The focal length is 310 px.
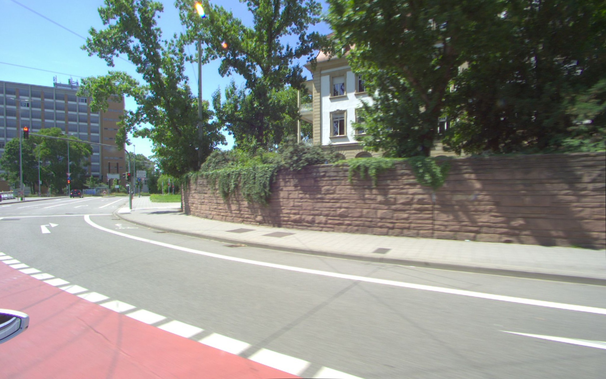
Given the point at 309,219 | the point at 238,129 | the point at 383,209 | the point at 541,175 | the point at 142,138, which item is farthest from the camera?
the point at 238,129

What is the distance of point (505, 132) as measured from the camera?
37.8ft

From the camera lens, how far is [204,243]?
10.00 metres

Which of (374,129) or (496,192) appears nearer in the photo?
(496,192)

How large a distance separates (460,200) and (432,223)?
1047mm

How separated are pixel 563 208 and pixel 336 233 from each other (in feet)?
21.1

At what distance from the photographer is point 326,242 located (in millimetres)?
9536

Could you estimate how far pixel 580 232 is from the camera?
7.94 meters

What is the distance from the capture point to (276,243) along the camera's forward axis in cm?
948

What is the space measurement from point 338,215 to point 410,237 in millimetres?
2581

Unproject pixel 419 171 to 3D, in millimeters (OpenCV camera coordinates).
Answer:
(3617, -725, 9654)

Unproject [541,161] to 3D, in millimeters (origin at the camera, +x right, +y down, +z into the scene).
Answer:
(6339, -856, 8253)

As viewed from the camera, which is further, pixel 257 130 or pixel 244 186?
pixel 257 130

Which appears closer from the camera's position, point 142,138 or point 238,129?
point 142,138

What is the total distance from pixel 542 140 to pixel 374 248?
6.76 metres

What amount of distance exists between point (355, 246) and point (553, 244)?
204 inches

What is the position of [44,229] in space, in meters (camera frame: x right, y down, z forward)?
(-10.91, 1.38, 13.05)

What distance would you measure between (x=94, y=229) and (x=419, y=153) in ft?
44.7

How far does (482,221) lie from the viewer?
8.93m

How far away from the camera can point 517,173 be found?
852 centimetres

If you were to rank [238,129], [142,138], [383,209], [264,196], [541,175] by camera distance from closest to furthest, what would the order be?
1. [541,175]
2. [383,209]
3. [264,196]
4. [142,138]
5. [238,129]

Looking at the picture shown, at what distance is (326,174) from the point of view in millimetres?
11366

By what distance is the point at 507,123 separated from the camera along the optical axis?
11129mm
